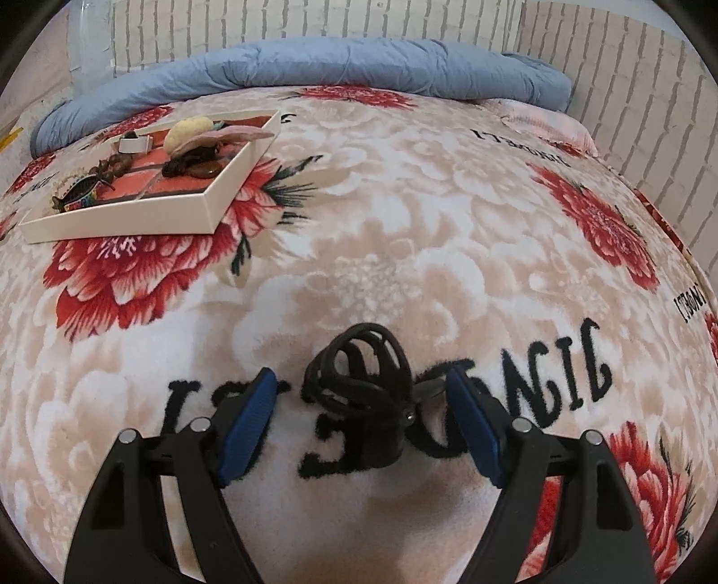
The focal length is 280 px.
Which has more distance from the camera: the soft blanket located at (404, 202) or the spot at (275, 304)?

the soft blanket located at (404, 202)

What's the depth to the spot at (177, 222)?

0.165 meters

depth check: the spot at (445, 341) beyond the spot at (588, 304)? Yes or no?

no

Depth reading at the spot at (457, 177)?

0.265 meters

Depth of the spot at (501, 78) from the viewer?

0.536 meters

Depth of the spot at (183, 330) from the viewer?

0.132 meters

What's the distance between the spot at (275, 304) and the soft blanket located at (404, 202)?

0.138 meters

